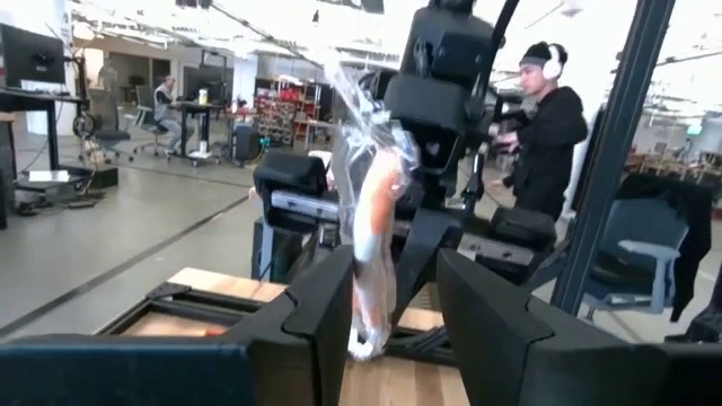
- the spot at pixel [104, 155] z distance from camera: 4.63 meters.
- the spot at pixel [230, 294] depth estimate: 0.74 meters.
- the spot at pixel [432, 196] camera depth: 0.23 meters.
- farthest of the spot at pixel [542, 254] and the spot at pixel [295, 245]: The spot at pixel [295, 245].
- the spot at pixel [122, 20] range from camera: 4.66 meters.
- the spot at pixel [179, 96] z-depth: 5.15 meters.
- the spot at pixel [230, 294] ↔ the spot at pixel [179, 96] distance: 5.28 meters.
